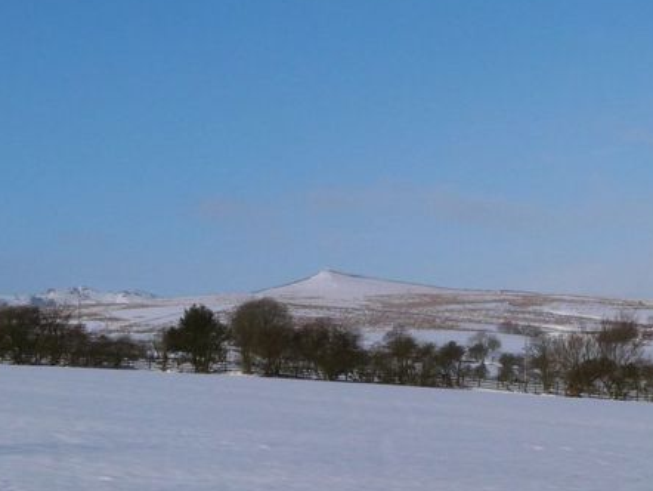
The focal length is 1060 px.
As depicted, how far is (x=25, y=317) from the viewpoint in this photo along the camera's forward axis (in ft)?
244

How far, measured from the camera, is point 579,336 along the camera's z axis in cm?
7336

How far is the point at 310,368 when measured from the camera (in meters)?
73.3

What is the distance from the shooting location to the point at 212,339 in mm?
71610

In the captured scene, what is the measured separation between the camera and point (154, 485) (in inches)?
712

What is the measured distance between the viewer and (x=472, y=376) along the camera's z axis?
73.0m

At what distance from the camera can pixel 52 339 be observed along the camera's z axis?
73.6 m

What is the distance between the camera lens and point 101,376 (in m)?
53.5

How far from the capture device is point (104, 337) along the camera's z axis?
78592 millimetres
